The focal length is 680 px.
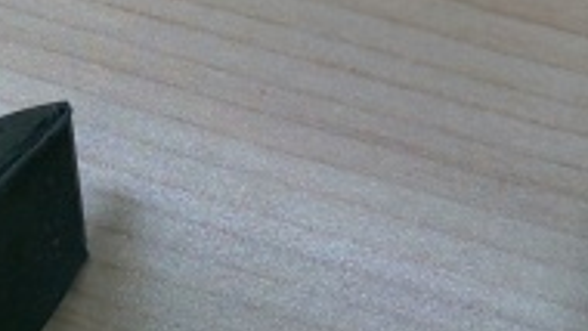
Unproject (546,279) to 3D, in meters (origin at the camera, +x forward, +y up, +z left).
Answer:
(0.098, -0.016, -0.037)

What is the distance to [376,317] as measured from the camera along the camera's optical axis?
98 mm

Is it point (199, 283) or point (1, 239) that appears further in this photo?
point (199, 283)

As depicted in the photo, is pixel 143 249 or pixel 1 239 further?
pixel 143 249

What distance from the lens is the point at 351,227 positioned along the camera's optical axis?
0.335 feet

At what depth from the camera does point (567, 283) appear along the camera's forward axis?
0.098 metres

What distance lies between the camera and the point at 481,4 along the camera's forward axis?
0.374ft

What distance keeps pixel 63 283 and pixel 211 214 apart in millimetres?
25

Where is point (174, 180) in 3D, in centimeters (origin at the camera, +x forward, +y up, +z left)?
(10.6, -0.2, 1.8)

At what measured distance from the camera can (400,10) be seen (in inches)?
4.50

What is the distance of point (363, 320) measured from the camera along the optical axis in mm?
98

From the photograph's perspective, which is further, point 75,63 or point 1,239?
point 75,63

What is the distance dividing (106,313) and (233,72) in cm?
4.2

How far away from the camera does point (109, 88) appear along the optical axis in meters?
0.112

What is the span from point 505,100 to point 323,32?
0.032 metres

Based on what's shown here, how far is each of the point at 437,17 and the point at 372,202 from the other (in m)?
0.035

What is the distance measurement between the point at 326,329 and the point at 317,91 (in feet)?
0.122

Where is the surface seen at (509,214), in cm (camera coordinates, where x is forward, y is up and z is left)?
(10.2, -0.7, -3.2)

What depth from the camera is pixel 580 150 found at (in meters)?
0.104

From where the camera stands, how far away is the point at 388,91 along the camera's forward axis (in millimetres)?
109

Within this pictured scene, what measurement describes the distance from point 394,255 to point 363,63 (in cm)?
3.2
